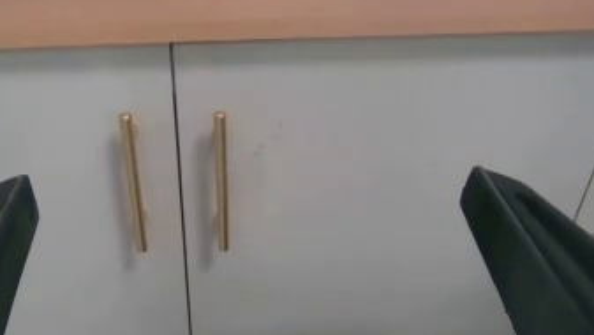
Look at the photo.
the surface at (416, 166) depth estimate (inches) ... 21
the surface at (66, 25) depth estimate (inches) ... 17
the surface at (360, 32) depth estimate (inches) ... 18
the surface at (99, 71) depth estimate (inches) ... 18
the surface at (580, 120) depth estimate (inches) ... 21
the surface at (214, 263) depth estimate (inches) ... 22
